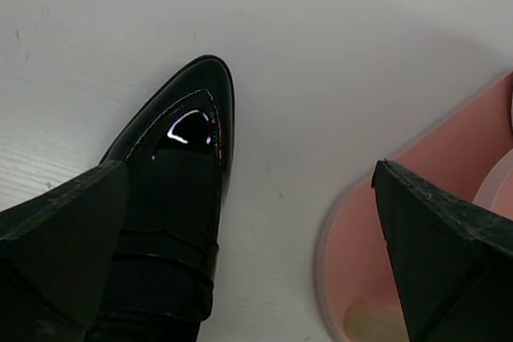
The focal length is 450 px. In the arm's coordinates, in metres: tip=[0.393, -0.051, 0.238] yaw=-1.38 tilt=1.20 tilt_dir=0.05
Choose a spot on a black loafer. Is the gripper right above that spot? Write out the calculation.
Black loafer: at (176, 147)
Going straight down, the gripper lands at: (182, 208)
Offset right in the image ≈ -0.004 m
Offset up in the image ≈ 0.041 m
Image right, in the arm's axes = (cos(yaw), sin(yaw)) = (cos(-1.38), sin(-1.38)) = (0.190, -0.982)
Image up, in the arm's axes = (-sin(yaw), cos(yaw)) = (0.982, 0.190)
Move = offset right · image right + offset up · image up = -0.004 · (0.190, -0.982) + 0.041 · (0.982, 0.190) = (0.040, 0.012) m
Goal = tip + move = (0.393, -0.051) + (0.040, 0.012) = (0.433, -0.039) m
Length of the move = √(0.040² + 0.012²) = 0.042 m
Lined up (within 0.02 m)? 0.042 ≥ 0.02, so no
